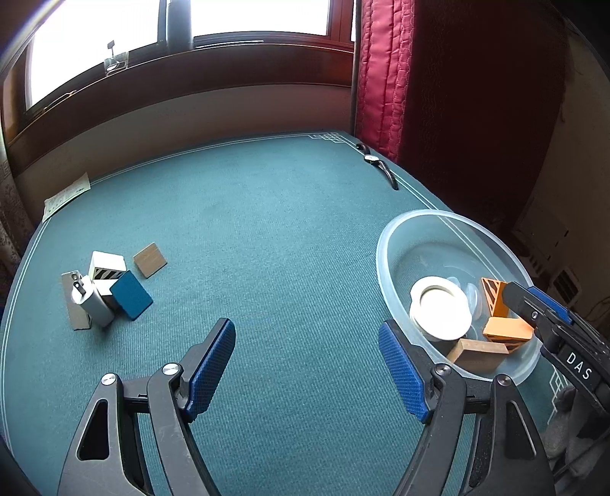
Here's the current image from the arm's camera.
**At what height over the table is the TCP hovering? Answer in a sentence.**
The fingertips are 57 millimetres off the table.

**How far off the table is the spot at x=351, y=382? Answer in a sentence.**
The spot at x=351, y=382 is 0 millimetres above the table.

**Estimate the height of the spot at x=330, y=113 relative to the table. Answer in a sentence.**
The spot at x=330, y=113 is 41 millimetres above the table.

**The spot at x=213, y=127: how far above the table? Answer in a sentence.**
Measured up from the table, the spot at x=213, y=127 is at 26 millimetres.

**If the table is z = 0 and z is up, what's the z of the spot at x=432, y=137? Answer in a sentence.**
Measured up from the table, the spot at x=432, y=137 is at 73 millimetres.

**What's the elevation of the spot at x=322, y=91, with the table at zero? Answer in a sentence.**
The spot at x=322, y=91 is 102 millimetres above the table.

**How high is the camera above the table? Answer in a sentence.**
The lens's height over the table is 176 millimetres.

